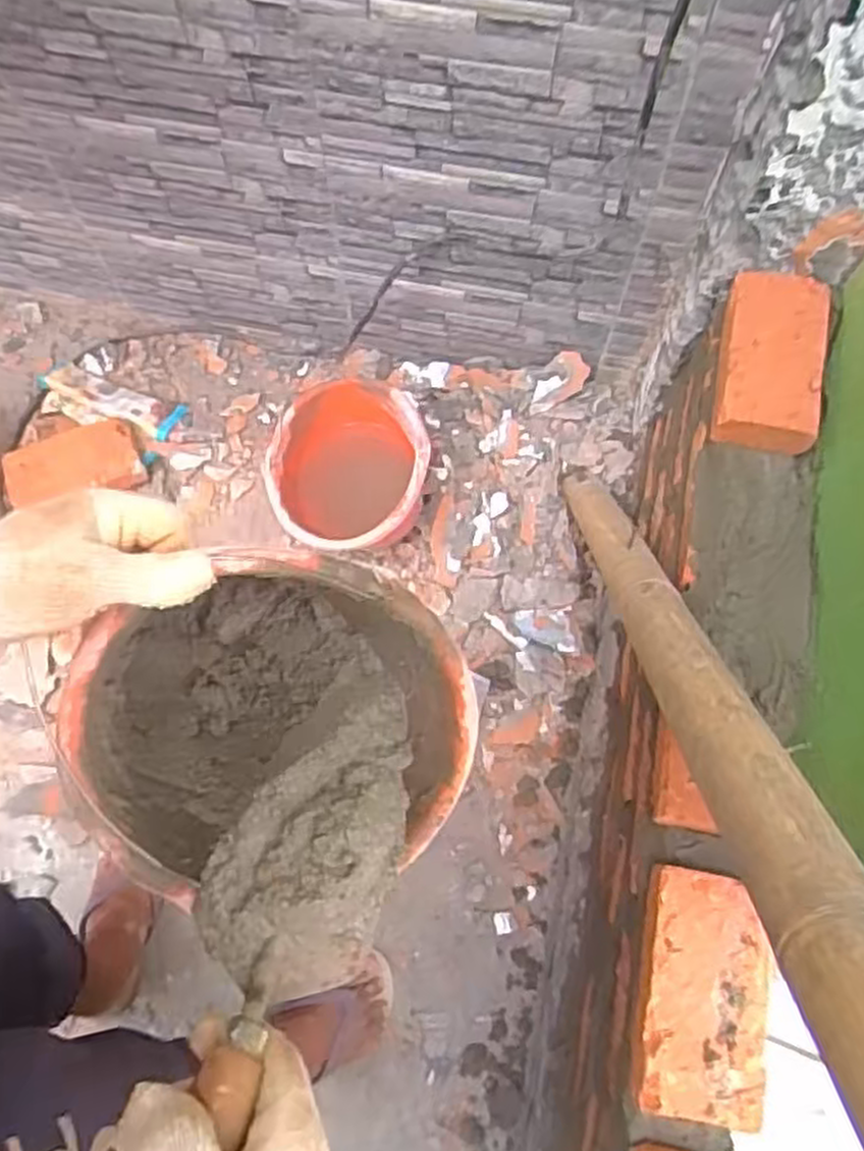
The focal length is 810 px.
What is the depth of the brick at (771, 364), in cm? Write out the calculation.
Edges: (782, 272), (762, 451)
Actual size ≈ 18.7 cm
Size in the image = √((782 − 762)² + (451 − 272)²) = 180 px
Distance = focal length × actual size ÷ size in the image = 810 × 18.7 ÷ 180 = 84.2 cm
